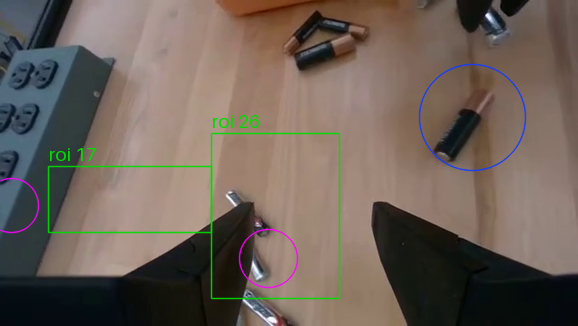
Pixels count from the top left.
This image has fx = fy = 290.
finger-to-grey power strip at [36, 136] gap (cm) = 30.7
